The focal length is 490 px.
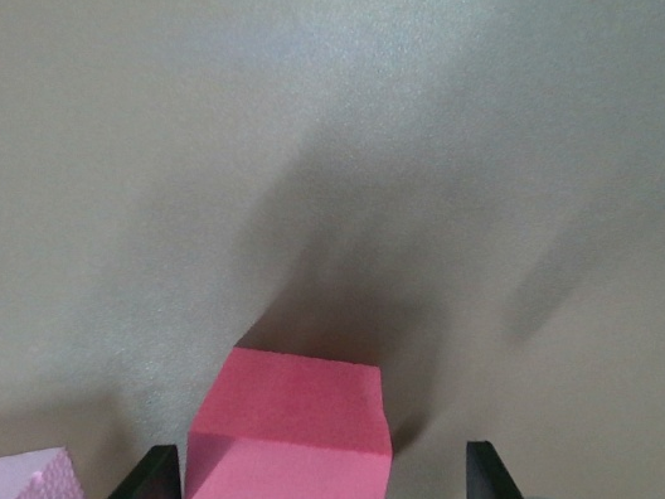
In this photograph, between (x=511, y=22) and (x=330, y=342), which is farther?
(x=330, y=342)

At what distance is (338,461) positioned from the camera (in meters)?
0.138

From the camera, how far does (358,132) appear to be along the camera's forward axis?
0.581 ft

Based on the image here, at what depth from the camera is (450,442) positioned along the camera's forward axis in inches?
7.94

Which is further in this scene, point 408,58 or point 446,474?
point 446,474

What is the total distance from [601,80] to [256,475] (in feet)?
0.574

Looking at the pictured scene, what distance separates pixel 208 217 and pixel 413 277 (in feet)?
0.266

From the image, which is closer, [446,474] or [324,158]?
[324,158]

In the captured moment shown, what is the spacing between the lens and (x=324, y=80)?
174 mm

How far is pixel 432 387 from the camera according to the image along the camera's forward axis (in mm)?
197

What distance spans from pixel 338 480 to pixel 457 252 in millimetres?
93

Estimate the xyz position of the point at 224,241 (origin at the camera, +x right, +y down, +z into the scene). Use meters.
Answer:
(-0.041, -0.003, 0.187)

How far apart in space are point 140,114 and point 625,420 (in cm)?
22.8

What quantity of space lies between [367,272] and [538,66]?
9.6 centimetres

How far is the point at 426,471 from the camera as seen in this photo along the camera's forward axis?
20.5 cm

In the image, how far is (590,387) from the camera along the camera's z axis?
19.4 centimetres

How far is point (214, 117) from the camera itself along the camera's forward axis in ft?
0.584

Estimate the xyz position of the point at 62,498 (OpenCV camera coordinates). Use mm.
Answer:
(-110, 101, 198)

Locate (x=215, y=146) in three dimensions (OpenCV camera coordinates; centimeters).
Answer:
(-4.2, -3.7, 18.0)

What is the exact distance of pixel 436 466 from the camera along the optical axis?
0.670 ft

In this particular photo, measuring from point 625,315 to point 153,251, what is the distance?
187 mm
